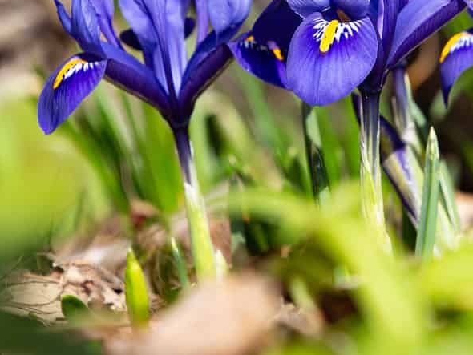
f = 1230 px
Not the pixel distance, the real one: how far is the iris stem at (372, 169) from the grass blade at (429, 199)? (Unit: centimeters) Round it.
~2 centimeters.
